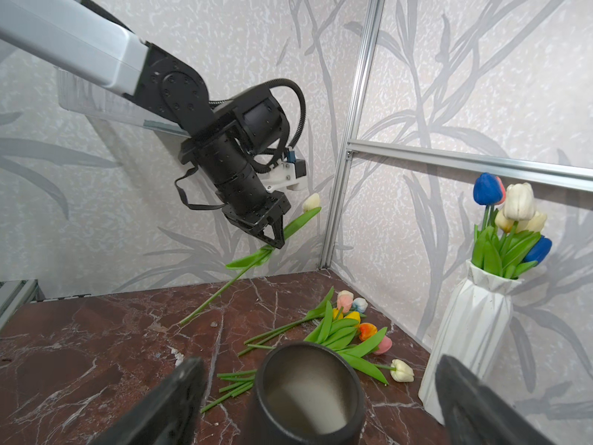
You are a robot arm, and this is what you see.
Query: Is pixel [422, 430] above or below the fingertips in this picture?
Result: below
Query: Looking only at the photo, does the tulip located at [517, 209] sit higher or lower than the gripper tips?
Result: higher
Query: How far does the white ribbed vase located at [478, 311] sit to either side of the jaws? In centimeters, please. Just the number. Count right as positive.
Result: 23.0
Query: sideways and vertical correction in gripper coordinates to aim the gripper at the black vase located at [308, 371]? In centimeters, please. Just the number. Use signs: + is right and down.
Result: -0.5, 9.1
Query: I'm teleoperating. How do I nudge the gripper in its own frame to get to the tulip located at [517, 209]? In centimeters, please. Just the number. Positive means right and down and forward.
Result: 25.1, 3.5, 21.8
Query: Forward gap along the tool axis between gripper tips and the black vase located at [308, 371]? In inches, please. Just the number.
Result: 2.4
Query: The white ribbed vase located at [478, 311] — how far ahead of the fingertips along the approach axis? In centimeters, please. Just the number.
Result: 19.8
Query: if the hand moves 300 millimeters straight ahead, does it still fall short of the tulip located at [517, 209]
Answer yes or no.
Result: no
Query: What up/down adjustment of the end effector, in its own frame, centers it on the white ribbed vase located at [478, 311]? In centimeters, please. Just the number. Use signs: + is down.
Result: 17.2
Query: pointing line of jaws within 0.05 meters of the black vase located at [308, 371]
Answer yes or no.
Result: no
